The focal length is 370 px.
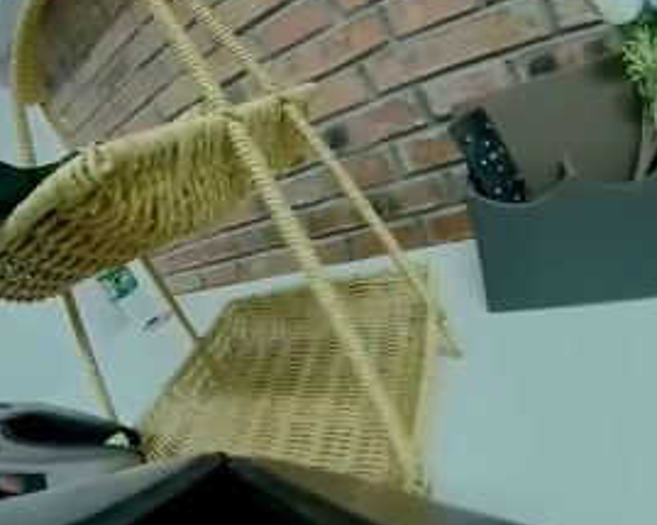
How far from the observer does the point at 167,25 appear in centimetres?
12.3

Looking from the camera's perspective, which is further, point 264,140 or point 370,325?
point 370,325

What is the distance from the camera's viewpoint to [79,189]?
0.080 metres

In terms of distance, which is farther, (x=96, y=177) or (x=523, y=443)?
(x=523, y=443)

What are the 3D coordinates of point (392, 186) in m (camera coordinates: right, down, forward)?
(0.096, -0.112, 0.557)

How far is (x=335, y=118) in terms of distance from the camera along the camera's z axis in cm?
53.2

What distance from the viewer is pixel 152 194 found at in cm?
10.2

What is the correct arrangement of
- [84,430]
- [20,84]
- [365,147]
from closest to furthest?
1. [20,84]
2. [84,430]
3. [365,147]

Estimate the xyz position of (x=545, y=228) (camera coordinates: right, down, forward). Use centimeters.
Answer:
(16.3, -2.5, 27.0)

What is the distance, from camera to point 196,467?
0.090m

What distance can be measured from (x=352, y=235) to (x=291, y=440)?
0.418m

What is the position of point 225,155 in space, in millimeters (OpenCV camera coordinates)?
(-38, -42, 136)

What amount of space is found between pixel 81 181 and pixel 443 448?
0.242 meters

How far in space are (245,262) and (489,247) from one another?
1.707 ft

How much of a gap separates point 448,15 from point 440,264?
0.306 metres

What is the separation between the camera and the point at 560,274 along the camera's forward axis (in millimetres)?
279

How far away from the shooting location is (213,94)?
12.7cm

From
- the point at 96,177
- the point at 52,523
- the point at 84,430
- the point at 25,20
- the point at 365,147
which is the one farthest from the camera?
the point at 365,147

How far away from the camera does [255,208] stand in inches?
25.69

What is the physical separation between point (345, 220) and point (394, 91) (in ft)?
0.700

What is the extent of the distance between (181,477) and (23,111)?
0.233m

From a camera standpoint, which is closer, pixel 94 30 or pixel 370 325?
pixel 370 325

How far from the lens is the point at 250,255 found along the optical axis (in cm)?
70.9
